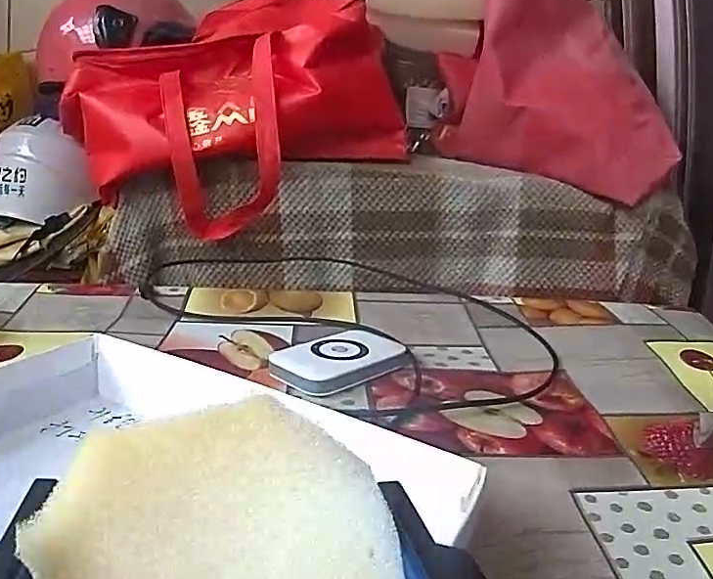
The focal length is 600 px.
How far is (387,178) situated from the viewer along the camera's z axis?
67.6 cm

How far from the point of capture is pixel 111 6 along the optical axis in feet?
2.330

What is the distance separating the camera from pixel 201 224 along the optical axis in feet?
2.160

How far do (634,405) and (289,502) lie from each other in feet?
1.227

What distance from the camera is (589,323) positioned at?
1.764ft

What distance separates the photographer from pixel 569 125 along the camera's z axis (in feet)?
2.083

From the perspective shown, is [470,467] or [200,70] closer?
[470,467]

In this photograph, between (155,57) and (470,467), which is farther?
(155,57)

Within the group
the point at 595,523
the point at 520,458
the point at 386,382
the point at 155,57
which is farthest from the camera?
the point at 155,57

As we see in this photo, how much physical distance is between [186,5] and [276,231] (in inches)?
15.65

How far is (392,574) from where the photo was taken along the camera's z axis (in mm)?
91

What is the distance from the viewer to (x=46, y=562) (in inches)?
3.06

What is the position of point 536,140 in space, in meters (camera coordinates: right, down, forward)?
(0.211, -0.169, 0.657)

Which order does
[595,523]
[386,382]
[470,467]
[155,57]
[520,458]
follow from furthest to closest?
[155,57], [386,382], [520,458], [595,523], [470,467]

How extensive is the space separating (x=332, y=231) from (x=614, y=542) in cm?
49.3

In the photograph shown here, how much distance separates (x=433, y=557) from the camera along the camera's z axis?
90mm

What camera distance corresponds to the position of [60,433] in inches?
11.61

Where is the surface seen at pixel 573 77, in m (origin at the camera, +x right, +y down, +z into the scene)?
(0.260, -0.242, 0.639)

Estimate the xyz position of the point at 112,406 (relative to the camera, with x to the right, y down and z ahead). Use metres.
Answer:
(-0.144, 0.070, 0.335)

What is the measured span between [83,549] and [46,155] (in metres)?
0.792

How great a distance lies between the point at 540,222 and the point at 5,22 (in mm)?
952

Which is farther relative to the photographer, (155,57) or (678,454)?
(155,57)

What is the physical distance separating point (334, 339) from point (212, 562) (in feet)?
1.182
